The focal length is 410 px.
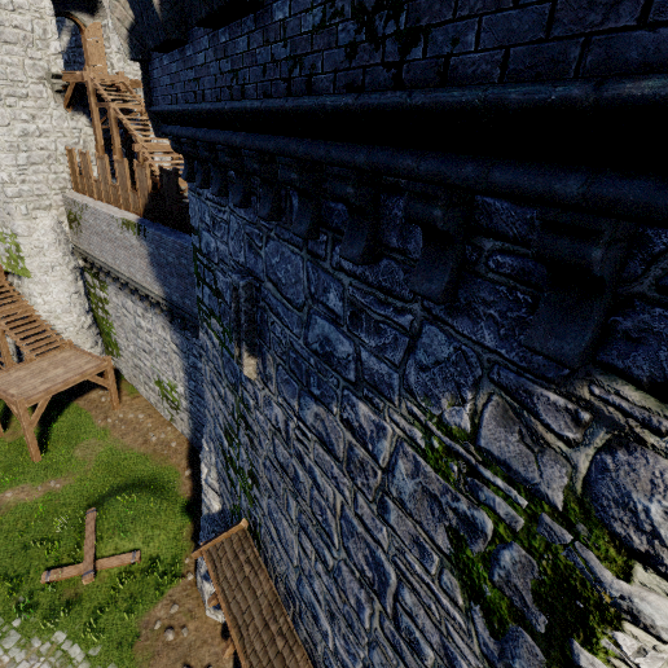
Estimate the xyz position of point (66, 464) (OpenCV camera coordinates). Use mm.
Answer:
(-11696, 5622, 18439)

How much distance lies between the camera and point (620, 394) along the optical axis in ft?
7.40

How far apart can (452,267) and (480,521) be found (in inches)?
79.4

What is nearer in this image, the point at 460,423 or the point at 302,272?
the point at 460,423

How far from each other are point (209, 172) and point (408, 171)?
582cm

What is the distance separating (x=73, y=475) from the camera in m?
18.0

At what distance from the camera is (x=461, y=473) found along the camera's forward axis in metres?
3.44

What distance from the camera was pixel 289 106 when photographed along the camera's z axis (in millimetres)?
3477

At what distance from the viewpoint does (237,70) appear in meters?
4.37

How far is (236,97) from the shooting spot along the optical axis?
4541mm

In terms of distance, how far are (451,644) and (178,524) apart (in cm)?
1472

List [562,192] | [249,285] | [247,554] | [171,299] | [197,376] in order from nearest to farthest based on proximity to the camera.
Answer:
[562,192] < [249,285] < [247,554] < [171,299] < [197,376]

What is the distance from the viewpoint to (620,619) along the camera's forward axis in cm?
259

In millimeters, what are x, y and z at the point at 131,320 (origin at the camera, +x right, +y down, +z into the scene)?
(-10035, -733, 20429)

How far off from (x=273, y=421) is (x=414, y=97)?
18.7ft

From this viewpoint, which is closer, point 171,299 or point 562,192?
point 562,192

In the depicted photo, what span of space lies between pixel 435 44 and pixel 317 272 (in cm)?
283

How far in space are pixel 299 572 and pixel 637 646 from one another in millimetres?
5806

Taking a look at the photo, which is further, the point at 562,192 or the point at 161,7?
the point at 161,7

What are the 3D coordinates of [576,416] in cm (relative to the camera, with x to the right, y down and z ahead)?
(143, 48, 249)

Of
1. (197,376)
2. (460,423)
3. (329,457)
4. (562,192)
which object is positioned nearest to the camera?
(562,192)

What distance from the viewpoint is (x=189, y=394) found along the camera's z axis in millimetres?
18101

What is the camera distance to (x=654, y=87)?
1.39 meters
